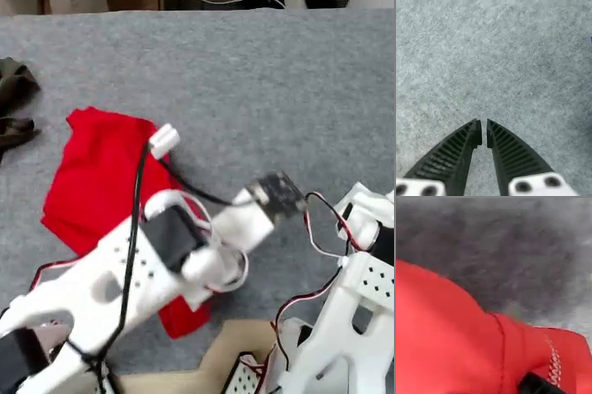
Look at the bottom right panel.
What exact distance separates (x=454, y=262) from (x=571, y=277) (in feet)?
0.241

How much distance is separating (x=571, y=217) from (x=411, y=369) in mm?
148

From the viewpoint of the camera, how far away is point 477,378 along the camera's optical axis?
0.122 metres

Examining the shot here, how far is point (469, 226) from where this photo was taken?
0.242 m

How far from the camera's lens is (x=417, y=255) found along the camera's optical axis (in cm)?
25.0

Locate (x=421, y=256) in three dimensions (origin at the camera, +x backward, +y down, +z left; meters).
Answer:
(-0.250, -0.024, 0.045)

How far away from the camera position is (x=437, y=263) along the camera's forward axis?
249mm

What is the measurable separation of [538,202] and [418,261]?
82mm

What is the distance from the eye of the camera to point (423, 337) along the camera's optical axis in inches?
4.94

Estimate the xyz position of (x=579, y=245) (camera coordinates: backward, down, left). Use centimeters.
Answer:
(-23.6, -3.1, -5.2)

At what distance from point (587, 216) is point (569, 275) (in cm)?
3.7

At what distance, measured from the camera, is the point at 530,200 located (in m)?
0.234

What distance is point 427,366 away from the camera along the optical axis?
123 millimetres

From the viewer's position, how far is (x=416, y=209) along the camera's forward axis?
0.244 meters

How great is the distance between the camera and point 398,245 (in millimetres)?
251

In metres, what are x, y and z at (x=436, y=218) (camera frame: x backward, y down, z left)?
(-0.244, -0.047, 0.034)

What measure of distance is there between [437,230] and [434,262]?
2.0 cm

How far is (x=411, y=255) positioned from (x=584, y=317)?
11.6 centimetres
